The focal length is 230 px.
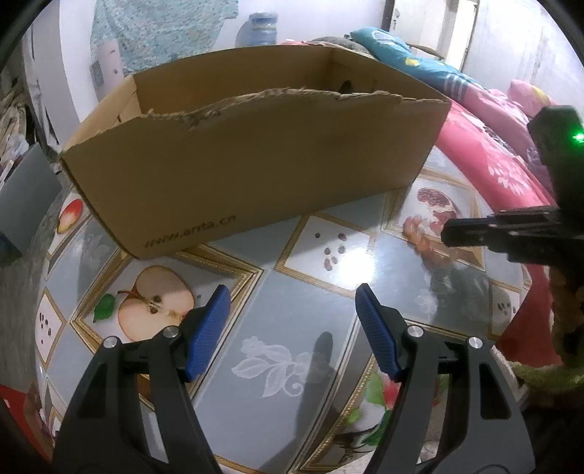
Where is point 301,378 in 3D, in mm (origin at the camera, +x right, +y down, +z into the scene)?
(5, 92, 118)

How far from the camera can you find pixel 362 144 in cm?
15.1

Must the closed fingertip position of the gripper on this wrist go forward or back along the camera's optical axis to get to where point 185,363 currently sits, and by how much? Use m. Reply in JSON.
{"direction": "back", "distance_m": 0.069}

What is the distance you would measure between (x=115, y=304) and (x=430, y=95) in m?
0.343

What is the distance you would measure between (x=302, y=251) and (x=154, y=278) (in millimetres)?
121

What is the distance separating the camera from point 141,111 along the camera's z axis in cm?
22.1

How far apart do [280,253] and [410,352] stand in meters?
0.122

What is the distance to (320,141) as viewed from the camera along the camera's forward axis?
0.134 meters

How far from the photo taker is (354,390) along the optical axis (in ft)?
0.373

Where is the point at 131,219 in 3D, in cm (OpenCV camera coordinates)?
(-10.7, -0.8, 11.9)

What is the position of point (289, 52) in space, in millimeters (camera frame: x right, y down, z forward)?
(-6, -257, 244)

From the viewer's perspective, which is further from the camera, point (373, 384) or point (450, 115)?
point (450, 115)

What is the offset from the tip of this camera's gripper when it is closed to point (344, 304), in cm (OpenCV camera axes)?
(3.6, 1.7, 2.0)

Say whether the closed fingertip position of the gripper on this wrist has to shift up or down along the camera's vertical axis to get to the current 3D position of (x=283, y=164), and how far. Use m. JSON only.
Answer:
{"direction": "up", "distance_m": 0.078}

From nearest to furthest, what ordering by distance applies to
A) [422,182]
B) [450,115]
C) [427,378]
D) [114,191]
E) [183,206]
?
[427,378], [114,191], [183,206], [422,182], [450,115]

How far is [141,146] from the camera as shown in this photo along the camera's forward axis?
87 millimetres

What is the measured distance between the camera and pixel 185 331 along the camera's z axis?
76 mm

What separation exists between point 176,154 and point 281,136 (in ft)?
0.194

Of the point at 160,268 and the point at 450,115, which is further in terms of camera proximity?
the point at 450,115

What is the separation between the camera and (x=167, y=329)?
2.87 inches

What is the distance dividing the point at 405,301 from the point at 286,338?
9.4 cm

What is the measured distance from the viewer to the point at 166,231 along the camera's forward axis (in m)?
0.143

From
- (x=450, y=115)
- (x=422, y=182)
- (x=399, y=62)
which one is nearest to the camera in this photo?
(x=422, y=182)

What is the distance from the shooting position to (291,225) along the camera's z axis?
0.619ft

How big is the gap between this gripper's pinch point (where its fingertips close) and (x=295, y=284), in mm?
27

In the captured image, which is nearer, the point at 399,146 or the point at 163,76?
the point at 399,146

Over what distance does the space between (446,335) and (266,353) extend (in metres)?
0.140
